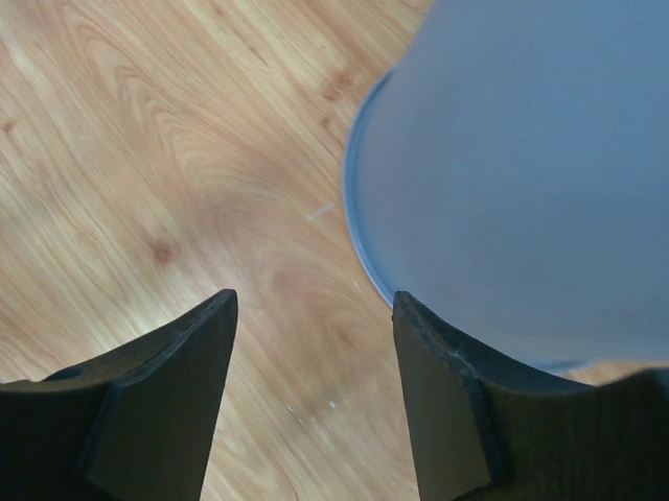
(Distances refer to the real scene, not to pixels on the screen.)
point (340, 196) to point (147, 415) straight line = 0.213 m
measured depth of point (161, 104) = 0.275 m
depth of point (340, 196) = 0.276 m
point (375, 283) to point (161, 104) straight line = 0.188 m
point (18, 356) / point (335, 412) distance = 0.190 m
